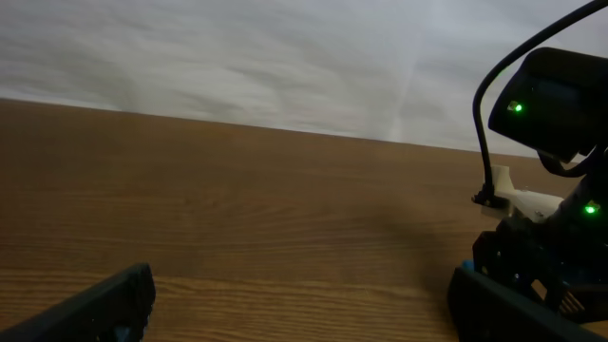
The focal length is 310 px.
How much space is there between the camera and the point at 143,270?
95 millimetres

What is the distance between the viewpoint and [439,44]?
566mm

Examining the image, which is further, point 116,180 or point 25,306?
point 116,180

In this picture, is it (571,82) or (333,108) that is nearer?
(571,82)

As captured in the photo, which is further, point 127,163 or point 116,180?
point 127,163

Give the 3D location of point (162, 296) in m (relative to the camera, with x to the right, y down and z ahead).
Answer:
(-0.119, 0.111, 0.273)

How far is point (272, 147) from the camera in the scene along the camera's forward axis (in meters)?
0.56

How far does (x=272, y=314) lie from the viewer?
0.27 metres

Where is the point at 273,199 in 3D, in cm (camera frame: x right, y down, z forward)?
(-3.3, 3.8, 42.1)

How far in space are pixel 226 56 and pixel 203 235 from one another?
354mm

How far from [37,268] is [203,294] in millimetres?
153

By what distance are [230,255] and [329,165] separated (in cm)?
25.9

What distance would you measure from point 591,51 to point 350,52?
0.46 m

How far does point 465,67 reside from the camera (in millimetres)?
591

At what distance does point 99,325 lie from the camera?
0.08 meters

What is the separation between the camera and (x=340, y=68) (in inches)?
22.86

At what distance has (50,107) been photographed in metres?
0.57
